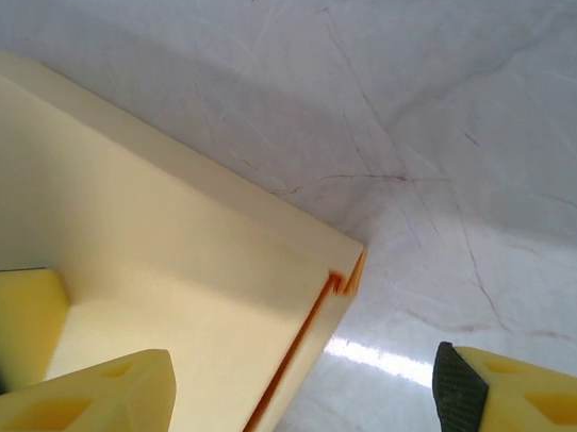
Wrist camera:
The camera sees the raised wall seen at column 176, row 232 at a depth of 4.8in.
Between the raised wall seen at column 176, row 232 and pixel column 207, row 210, the distance is 0.5in.
Pixel column 317, row 187 appears at a camera distance of 5.6in.
